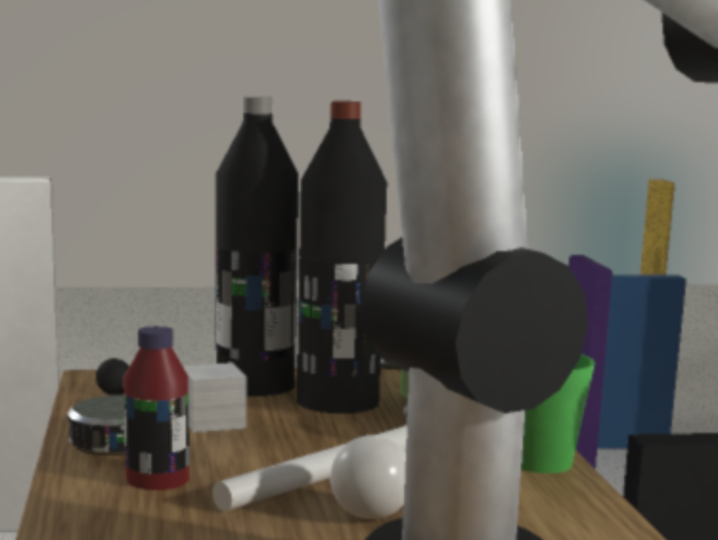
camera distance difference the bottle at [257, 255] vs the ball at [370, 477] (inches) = 13
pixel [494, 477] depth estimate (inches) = 32
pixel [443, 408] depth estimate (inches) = 31
